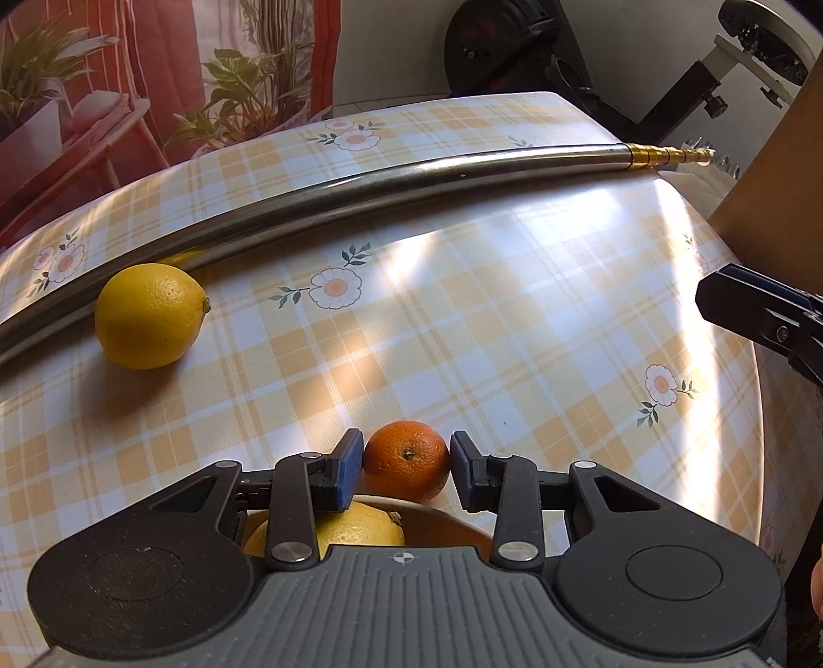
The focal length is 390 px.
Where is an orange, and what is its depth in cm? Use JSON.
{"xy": [407, 462], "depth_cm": 14.3}
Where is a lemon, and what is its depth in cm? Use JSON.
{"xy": [149, 312], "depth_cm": 15.2}
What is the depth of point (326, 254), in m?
0.231
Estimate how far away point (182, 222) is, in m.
0.236
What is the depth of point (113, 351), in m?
0.149
